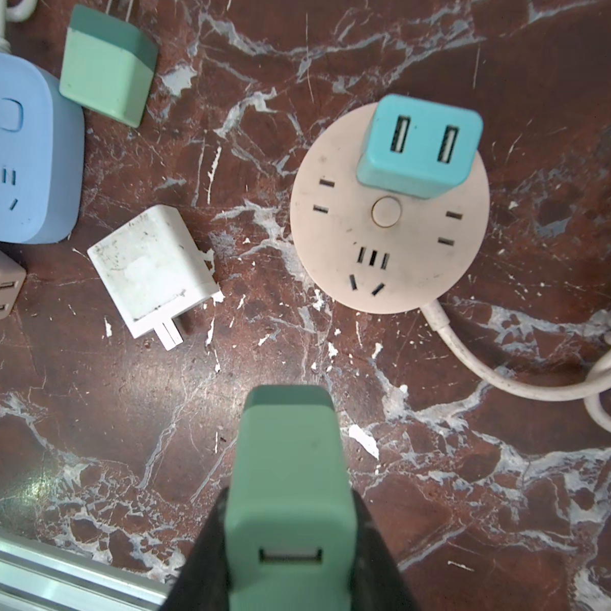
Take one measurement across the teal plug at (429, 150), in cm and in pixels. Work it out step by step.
True size ~ 4.1 cm
Edge pixels: (366, 136), (473, 160)
Apparent size = sqrt((473 - 366)**2 + (160 - 136)**2) = 110 px
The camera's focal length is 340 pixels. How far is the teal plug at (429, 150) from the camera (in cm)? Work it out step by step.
Depth = focal length * true size / apparent size = 340 * 4.1 / 110 = 12.7 cm
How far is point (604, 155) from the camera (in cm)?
18.7
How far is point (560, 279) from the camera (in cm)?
19.9
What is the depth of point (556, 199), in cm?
19.3
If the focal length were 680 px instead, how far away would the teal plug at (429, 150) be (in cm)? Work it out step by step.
Depth = focal length * true size / apparent size = 680 * 4.1 / 110 = 25.3 cm
